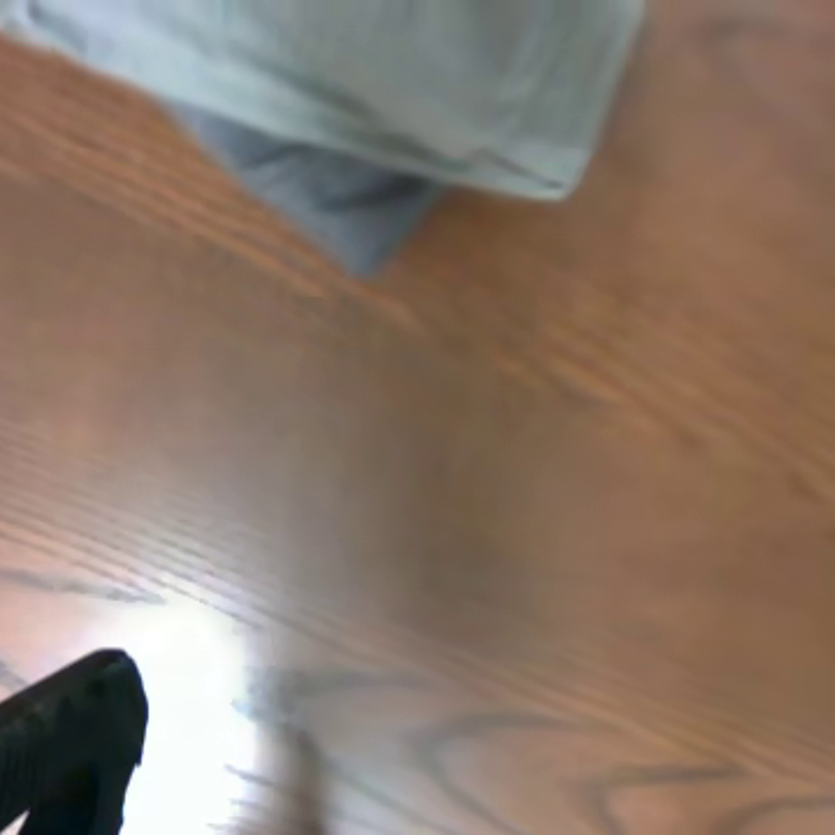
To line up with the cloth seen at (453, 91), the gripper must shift left.
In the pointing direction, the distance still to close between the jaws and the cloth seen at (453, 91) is 34 centimeters.
